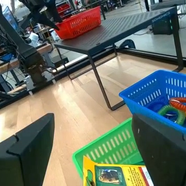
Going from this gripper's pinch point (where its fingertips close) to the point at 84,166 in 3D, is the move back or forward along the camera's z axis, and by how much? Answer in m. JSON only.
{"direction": "forward", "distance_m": 0.079}

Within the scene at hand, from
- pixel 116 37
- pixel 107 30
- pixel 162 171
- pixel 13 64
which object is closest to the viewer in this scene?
pixel 162 171

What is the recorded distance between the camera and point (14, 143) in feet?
0.208

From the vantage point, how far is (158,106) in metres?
0.345

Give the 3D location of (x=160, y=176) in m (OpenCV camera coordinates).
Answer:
(0.031, 0.039, 0.081)

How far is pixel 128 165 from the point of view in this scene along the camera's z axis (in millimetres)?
210

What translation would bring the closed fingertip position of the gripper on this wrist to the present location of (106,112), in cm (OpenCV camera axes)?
(3.0, 2.8, 29.3)

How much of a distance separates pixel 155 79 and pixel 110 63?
32.7 centimetres

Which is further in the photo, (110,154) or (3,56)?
(3,56)

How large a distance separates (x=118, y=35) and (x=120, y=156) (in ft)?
0.755

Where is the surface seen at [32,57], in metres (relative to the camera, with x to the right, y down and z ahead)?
(-0.241, -0.140, 0.646)

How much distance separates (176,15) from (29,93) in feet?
1.883

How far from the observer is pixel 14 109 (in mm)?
614

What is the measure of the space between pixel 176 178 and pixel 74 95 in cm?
47.9

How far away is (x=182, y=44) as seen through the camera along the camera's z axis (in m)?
2.677

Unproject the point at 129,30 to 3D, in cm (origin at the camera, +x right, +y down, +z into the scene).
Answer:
(7.4, -13.0, 35.2)

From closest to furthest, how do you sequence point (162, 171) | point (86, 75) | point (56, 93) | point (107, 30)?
point (162, 171)
point (107, 30)
point (56, 93)
point (86, 75)

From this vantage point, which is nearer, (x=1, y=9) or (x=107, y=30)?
(x=107, y=30)

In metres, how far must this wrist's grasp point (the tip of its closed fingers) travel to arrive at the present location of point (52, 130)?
0.028

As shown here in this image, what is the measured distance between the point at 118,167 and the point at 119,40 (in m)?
0.247

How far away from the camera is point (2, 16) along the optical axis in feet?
2.035

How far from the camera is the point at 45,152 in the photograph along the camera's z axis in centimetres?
8.5

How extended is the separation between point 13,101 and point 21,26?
33.7cm

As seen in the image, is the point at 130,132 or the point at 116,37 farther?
the point at 116,37

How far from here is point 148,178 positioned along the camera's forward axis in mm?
195

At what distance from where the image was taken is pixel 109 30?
0.426m

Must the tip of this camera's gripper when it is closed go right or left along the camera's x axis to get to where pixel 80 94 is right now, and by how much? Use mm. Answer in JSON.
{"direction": "left", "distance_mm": 43}
